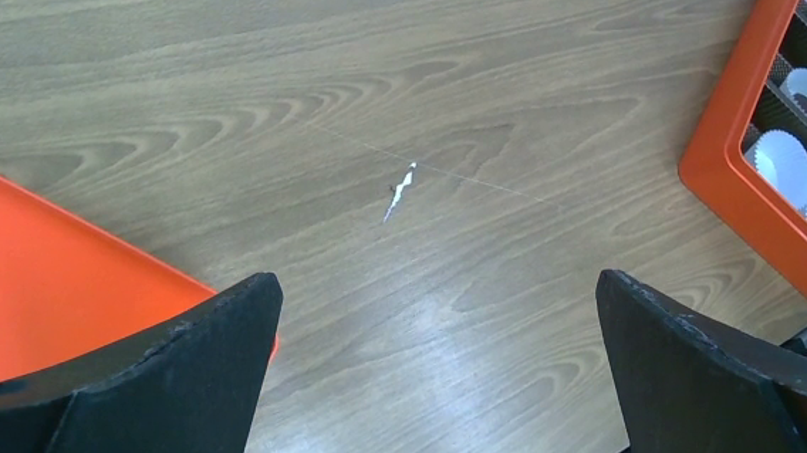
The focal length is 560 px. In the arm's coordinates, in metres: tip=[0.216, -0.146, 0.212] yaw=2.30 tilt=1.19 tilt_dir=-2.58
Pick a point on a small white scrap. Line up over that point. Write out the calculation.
Small white scrap: at (407, 179)
Going straight down, the gripper lands at: (313, 335)
Error right in the image ≈ 0.056 m
Error up in the image ≈ 0.104 m
Image right, in the arm's axes = (cos(yaw), sin(yaw)) = (cos(2.30), sin(2.30)) = (-0.666, 0.746)
Image up, in the arm's axes = (-sin(yaw), cos(yaw)) = (-0.746, -0.666)
Move = error right × image right + error up × image up = 0.056 × (-0.666, 0.746) + 0.104 × (-0.746, -0.666) = (-0.115, -0.027) m
Target = tip + move = (0.216, -0.146) + (-0.115, -0.027) = (0.101, -0.173) m
Length of the move = √((-0.115)² + (-0.027)²) = 0.118 m
Lined up already (within 0.02 m)? 0.118 ≥ 0.02, so no
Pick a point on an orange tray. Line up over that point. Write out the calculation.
Orange tray: at (723, 186)
Going straight down, the gripper lands at: (313, 335)
Error right in the image ≈ 0.320 m
Error up in the image ≈ 0.122 m
Image right, in the arm's axes = (cos(yaw), sin(yaw)) = (cos(2.30), sin(2.30)) = (-0.666, 0.746)
Image up, in the arm's axes = (-sin(yaw), cos(yaw)) = (-0.746, -0.666)
Move = error right × image right + error up × image up = 0.320 × (-0.666, 0.746) + 0.122 × (-0.746, -0.666) = (-0.304, 0.157) m
Target = tip + move = (0.216, -0.146) + (-0.304, 0.157) = (-0.088, 0.011) m
Length of the move = √((-0.304)² + 0.157²) = 0.342 m
Lined up already (within 0.02 m)? 0.342 ≥ 0.02, so no
